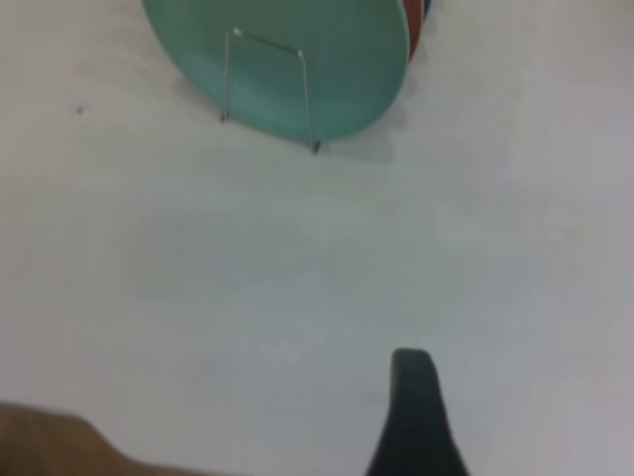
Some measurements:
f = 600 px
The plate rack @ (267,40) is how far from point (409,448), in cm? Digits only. 43.6
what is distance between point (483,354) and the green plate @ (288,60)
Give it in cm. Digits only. 27.2
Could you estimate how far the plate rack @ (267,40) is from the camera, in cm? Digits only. 47.8
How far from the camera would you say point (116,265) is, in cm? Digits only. 45.2
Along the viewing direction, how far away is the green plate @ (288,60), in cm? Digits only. 48.6
